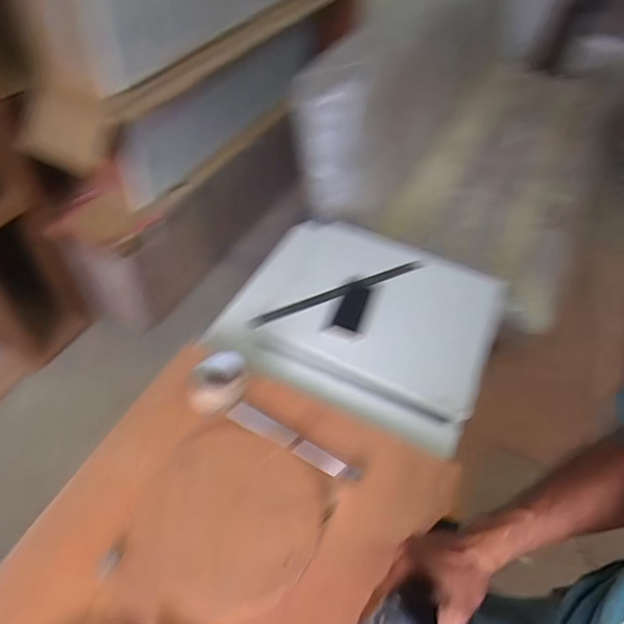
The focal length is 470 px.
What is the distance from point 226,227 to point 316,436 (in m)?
1.109

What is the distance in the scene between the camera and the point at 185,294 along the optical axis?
171.8cm

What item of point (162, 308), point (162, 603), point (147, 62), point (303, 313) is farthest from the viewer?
point (162, 308)

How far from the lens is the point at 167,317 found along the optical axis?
169.6 cm

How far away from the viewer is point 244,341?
2.986 feet

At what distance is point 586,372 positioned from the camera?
1.569m

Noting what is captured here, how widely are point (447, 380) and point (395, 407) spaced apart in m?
0.179

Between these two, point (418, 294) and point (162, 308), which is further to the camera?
point (162, 308)

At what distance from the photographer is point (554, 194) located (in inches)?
66.29

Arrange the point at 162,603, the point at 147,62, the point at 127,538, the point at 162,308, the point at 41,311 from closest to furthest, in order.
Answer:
1. the point at 162,603
2. the point at 127,538
3. the point at 147,62
4. the point at 41,311
5. the point at 162,308

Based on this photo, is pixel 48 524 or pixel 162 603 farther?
pixel 48 524

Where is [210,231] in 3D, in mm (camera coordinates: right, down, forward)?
(-364, -289, 1679)

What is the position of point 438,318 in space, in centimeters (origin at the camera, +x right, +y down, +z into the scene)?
(27.9, 1.4, 103.5)

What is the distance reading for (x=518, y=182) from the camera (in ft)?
5.281

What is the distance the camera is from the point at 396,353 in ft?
3.185

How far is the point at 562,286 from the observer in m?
1.520

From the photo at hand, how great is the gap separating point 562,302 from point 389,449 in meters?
1.039

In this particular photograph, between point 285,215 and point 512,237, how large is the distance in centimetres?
81.6

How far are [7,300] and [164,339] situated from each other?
0.516 m

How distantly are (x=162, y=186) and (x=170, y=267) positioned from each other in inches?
12.00

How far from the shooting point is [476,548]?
47.6 cm

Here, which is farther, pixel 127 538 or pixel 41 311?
pixel 41 311

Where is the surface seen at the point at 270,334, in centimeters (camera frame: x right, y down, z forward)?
(-8.4, 4.5, 93.0)
